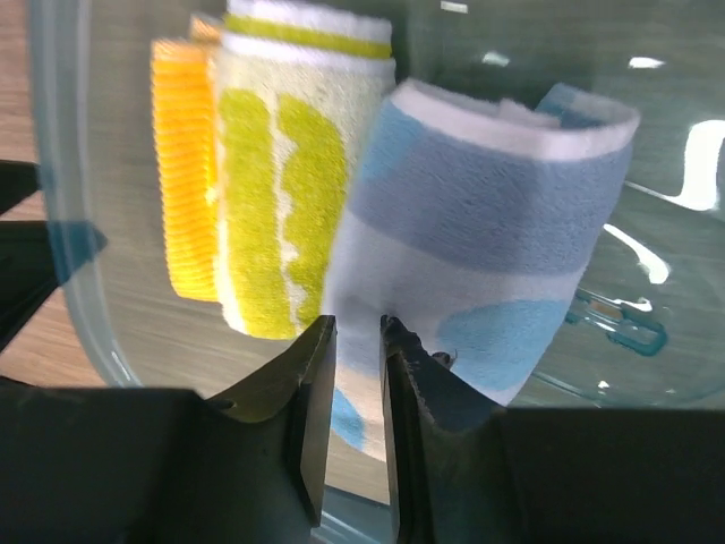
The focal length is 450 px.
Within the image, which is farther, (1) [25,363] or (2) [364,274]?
(1) [25,363]

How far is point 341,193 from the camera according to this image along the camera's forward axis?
0.16 m

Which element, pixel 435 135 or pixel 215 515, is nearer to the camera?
pixel 215 515

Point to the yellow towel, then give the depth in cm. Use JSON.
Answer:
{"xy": [284, 193], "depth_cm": 16.4}

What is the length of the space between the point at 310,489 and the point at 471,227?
85mm

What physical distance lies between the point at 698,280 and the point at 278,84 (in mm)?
181

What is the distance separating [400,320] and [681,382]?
0.472 ft

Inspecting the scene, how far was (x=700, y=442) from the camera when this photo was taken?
0.03 meters

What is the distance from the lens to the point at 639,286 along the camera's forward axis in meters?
0.19

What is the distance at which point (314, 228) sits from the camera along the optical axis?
169 millimetres

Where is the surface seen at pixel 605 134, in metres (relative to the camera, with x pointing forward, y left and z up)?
(0.121, -0.067, 0.038)

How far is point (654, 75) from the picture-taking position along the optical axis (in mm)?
155

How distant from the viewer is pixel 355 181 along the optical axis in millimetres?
149

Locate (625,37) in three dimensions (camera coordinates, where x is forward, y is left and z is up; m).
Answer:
(0.154, -0.092, 0.082)

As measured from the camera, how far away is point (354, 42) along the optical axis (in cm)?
14.7

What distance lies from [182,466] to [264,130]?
13.8 cm

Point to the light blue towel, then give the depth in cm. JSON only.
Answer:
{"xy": [487, 243], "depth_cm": 13.5}

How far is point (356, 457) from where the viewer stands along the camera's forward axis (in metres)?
0.30
